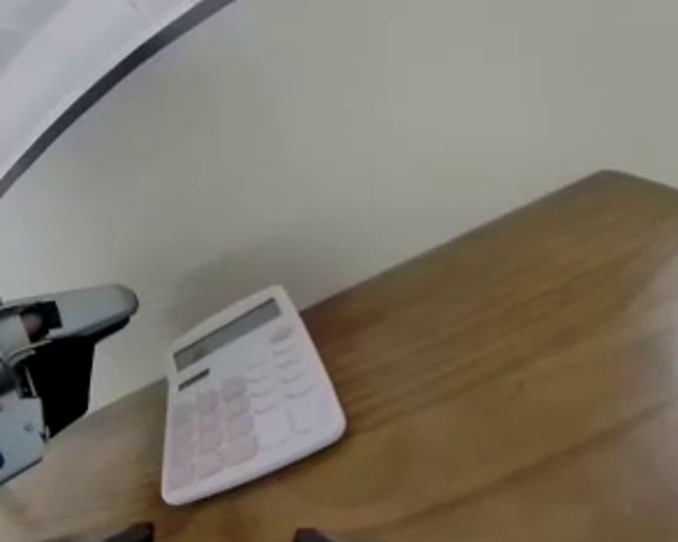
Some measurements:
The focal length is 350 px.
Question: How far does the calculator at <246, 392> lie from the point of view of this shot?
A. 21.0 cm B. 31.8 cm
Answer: A

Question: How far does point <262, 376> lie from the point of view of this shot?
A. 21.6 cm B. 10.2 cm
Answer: A

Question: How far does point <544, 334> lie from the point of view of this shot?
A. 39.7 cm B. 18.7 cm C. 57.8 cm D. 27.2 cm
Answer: B

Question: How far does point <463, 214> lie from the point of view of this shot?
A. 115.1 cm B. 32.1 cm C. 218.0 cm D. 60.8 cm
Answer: B

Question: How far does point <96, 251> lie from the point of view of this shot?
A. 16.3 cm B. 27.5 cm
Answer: B

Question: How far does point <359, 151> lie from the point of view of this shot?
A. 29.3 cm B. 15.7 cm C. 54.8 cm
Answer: A

